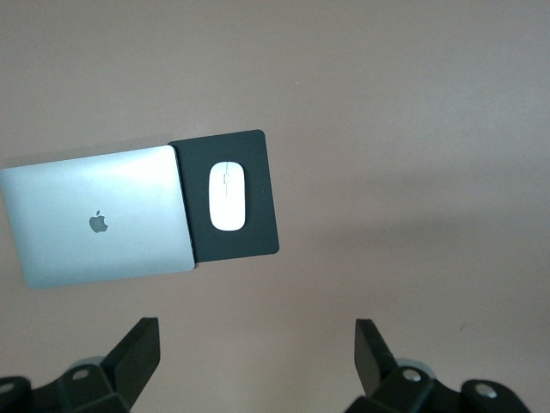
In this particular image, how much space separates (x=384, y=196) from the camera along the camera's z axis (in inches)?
21.75

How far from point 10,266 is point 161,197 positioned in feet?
1.001

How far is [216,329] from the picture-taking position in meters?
0.593

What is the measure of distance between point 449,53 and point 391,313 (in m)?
0.437

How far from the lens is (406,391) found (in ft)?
0.318

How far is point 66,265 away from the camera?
57.0 cm

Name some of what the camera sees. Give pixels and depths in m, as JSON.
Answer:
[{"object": "black mat", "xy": [259, 155], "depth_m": 0.545}, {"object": "white mouse", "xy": [227, 195], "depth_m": 0.537}, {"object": "shut silver laptop", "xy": [95, 215], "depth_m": 0.554}]

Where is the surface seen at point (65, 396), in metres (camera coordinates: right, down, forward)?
(-0.061, 0.054, 0.095)

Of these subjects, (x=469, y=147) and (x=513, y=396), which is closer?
(x=513, y=396)

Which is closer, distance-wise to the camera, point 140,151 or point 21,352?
point 140,151

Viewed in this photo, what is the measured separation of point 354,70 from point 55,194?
0.529 metres

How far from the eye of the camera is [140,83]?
20.95 inches

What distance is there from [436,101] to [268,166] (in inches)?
11.34

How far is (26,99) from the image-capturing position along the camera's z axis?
539mm

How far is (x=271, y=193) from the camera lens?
55.5 cm

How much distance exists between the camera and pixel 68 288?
1.922ft

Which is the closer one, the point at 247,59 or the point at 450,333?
the point at 247,59

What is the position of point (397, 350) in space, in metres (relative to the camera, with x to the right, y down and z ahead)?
(0.214, 0.251, 0.593)
